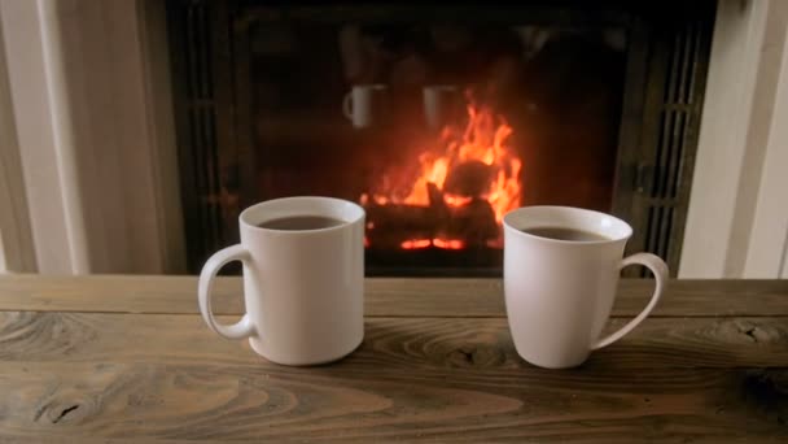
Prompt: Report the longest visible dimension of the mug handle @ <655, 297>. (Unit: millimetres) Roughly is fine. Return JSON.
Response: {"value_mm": 71}

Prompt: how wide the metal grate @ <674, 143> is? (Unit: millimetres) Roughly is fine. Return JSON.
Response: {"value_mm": 50}

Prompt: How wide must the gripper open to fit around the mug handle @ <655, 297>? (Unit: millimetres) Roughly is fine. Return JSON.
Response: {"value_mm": 33}

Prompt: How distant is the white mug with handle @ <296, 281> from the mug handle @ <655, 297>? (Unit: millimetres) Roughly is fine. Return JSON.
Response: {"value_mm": 231}

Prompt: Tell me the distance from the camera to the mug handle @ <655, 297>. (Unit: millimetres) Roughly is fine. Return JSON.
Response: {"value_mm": 576}

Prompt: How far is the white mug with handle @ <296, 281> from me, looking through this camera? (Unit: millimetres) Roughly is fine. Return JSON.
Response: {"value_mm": 575}

